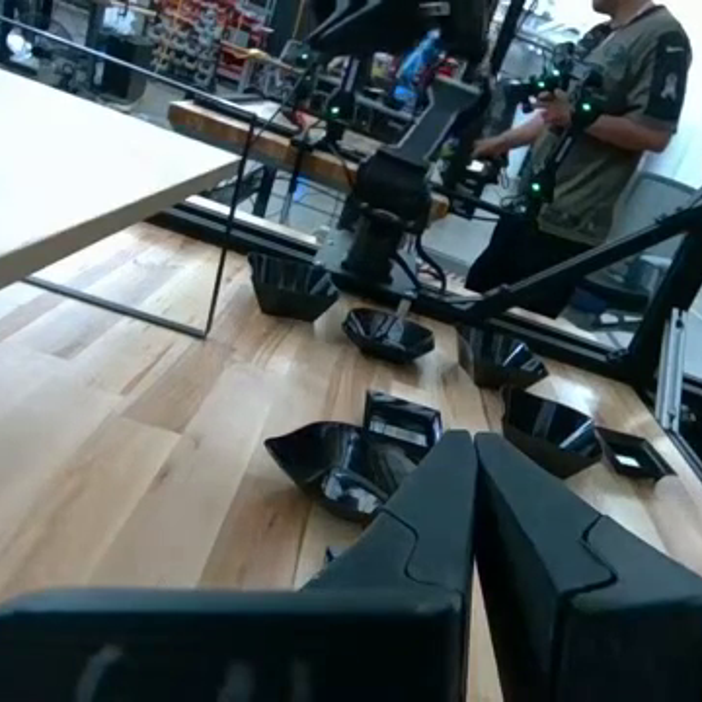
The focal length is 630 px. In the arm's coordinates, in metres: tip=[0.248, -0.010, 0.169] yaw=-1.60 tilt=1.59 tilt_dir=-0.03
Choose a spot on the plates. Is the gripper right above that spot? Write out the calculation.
Plates: pixel (363, 465)
Going straight down, the gripper lands: below the image
Gap right in the image: about 0.002 m
Gap up in the image: about 0.252 m
Image right, in the arm's axes = (cos(yaw), sin(yaw)) = (cos(-1.60), sin(-1.60)) = (-0.029, -1.000)
Image up, in the arm's axes = (-sin(yaw), cos(yaw)) = (1.000, -0.029)
Move = gap right * image right + gap up * image up = 0.002 * (-0.029, -1.000) + 0.252 * (1.000, -0.029) = (0.252, -0.009) m
Target = tip + move = (0.248, -0.010) + (0.252, -0.009) = (0.500, -0.019) m
Length of the move = sqrt(0.252^2 + (-0.009)^2) = 0.252 m
Lined up (within 0.02 m)? 0.252 >= 0.02, so no
